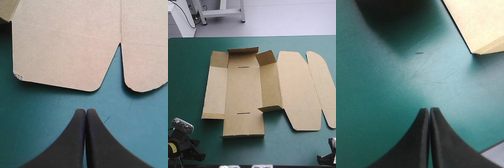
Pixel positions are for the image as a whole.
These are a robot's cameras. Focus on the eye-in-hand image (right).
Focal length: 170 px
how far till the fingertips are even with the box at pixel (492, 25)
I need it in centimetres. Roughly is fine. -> Something like 12 cm.
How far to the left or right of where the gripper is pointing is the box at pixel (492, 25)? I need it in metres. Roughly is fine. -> Probably 0.08 m right.
